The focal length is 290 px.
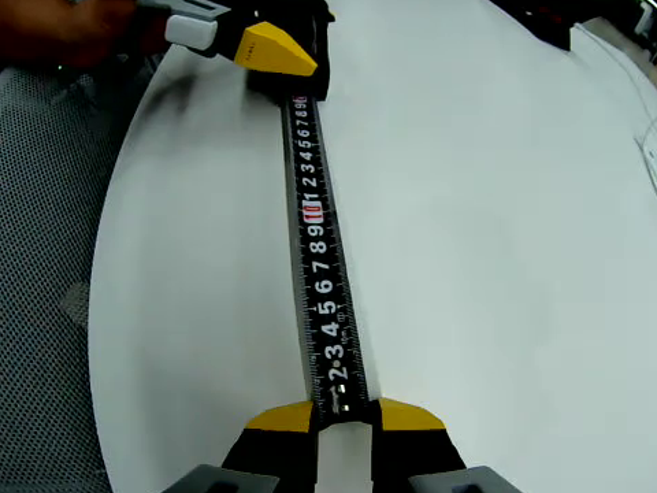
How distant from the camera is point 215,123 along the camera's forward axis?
196 millimetres

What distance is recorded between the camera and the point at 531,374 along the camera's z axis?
0.119 m

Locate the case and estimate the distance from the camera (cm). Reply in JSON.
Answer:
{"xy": [299, 8], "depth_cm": 14.9}

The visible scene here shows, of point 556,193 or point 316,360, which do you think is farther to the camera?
point 556,193

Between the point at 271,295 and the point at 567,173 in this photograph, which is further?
the point at 567,173

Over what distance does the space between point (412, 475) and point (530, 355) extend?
4.40 inches

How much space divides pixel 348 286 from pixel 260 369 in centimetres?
6.0

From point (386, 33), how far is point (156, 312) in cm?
31.4

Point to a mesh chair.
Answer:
(0, 321)

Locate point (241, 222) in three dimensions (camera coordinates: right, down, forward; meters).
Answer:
(-0.050, -0.014, 0.161)

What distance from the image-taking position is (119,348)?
13.5 centimetres

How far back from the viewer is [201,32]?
12.9 centimetres

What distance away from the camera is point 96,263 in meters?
0.158

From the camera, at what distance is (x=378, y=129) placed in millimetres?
182

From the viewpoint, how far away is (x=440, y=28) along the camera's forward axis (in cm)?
24.3

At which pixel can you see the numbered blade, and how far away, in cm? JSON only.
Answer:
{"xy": [318, 252], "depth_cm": 13.0}

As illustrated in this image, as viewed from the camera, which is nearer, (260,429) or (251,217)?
(260,429)

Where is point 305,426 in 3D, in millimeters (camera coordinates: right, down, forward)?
(-8, 57, 79)

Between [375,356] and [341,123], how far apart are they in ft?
0.484

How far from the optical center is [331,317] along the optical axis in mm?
117
